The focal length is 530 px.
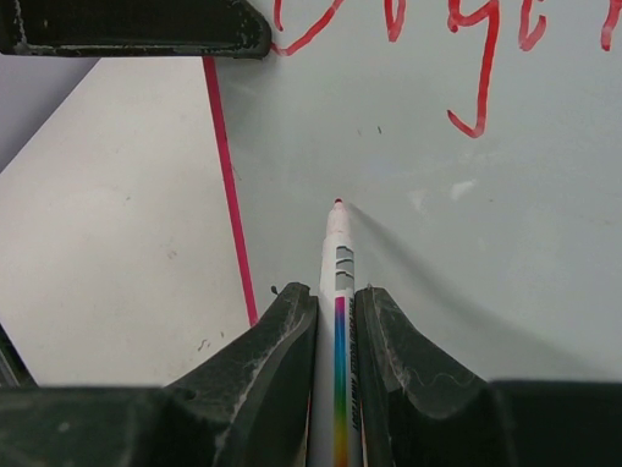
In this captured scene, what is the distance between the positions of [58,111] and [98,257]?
0.711 ft

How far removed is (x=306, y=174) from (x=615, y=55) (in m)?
0.117

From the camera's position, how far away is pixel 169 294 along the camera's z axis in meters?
0.384

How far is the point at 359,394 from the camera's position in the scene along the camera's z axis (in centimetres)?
10.7

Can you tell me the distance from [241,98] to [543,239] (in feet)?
0.419

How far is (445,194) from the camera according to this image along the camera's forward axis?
17.3 centimetres

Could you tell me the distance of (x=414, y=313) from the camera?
20.3 centimetres

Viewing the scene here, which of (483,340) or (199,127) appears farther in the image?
(199,127)

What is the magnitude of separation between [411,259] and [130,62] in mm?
452

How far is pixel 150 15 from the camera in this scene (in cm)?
18.2

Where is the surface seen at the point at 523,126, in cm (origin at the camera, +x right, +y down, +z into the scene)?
(6.1, -3.1, 14.7)

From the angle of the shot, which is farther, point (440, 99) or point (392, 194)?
point (392, 194)

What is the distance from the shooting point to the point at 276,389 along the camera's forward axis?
7.7 centimetres

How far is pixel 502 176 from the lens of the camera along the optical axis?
0.516 ft

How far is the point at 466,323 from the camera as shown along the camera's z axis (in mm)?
189

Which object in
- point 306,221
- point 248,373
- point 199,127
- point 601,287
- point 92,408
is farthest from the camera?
point 199,127

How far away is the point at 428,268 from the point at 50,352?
33.9cm

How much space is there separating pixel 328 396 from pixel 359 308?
0.092 feet

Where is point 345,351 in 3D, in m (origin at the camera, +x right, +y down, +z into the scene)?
(0.008, 0.026, 0.118)

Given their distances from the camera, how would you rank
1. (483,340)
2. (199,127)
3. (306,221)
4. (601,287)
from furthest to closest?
(199,127) > (306,221) > (483,340) > (601,287)

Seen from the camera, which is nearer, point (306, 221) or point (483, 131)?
point (483, 131)

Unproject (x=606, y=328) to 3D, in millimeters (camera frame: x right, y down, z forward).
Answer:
(90, 29, 154)

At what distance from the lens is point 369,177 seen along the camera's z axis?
19.1 centimetres
